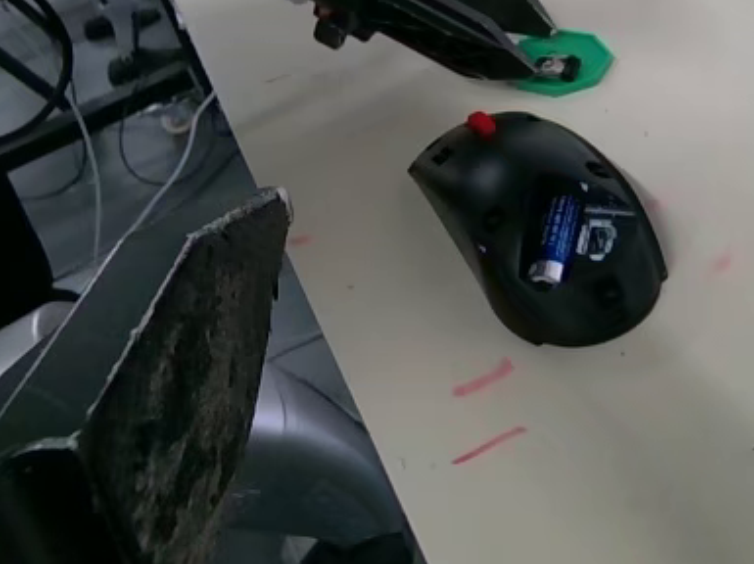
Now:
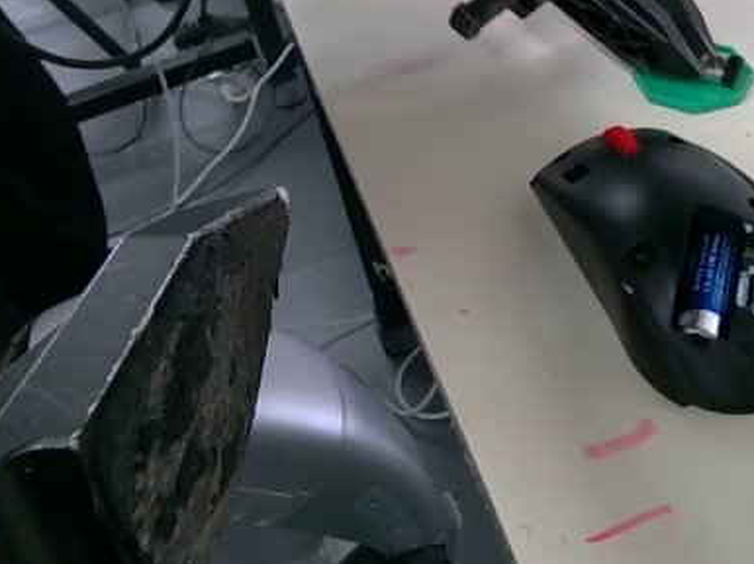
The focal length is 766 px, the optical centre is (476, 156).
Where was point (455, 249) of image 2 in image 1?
[344, 234]
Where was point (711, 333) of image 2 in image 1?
[555, 279]
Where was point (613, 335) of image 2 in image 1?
[481, 293]
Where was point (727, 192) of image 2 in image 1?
[568, 158]
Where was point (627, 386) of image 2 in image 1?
[492, 334]
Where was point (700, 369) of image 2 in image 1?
[549, 311]
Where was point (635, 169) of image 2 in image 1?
[492, 147]
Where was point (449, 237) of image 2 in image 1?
[339, 225]
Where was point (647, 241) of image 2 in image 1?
[499, 207]
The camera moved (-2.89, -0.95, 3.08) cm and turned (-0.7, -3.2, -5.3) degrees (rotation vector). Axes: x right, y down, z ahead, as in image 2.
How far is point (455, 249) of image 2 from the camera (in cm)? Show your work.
Same point in image 1: (344, 234)
Lens distortion: small
Without the rotation = (344, 234) rotated by (0.7, 3.2, 5.3) degrees = (382, 214)
Parallax in x = 382 - 455 = -73 px
Pixels from centre = 382 - 476 = -94 px
Depth = (focal length · move right - pixels from centre · move ahead) / parallax = (766 · (-2.89) - (-94) · 3.08) / (-73) = (-2213.74 - (-289.52)) / (-73) = -1924.22 / (-73) = 26.4 cm
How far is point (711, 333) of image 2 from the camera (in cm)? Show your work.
Same point in image 1: (555, 279)
Lens distortion: small
Without the rotation = (555, 279) rotated by (0.7, 3.2, 5.3) degrees = (587, 279)
Parallax in x = 587 - 711 = -124 px
Pixels from centre = 587 - 476 = 111 px
Depth = (focal length · move right - pixels from centre · move ahead) / parallax = (766 · (-2.89) - 111 · 3.08) / (-124) = (-2213.74 - 341.88) / (-124) = -2555.62 / (-124) = 20.6 cm
